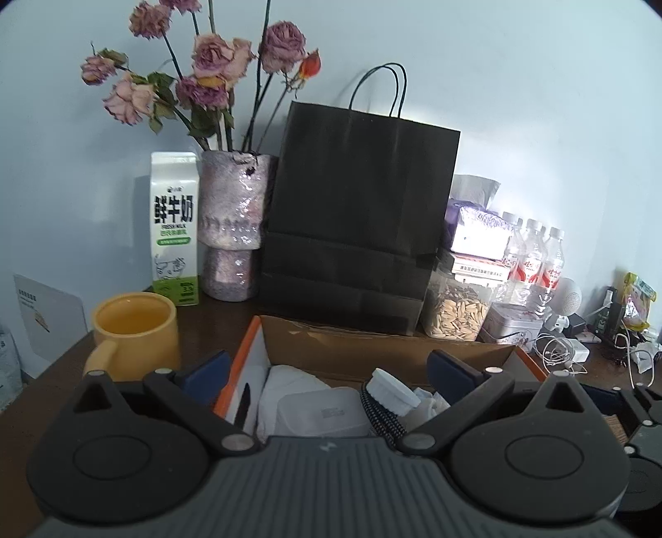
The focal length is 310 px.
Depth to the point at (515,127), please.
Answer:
~465 mm.
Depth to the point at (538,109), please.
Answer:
~446 mm.
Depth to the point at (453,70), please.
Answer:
~440 mm.
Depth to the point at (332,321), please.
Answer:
~488 mm.
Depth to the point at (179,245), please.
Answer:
~414 mm.
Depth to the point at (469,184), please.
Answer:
~447 mm.
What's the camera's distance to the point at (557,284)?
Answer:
~521 mm.
